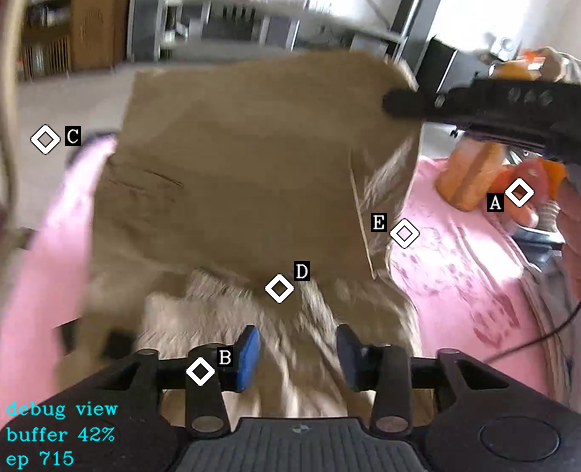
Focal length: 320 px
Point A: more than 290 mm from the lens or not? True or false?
True
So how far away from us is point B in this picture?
That's 82 mm.
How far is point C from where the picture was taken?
Maybe 1035 mm.
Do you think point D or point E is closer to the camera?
Point D, it seems.
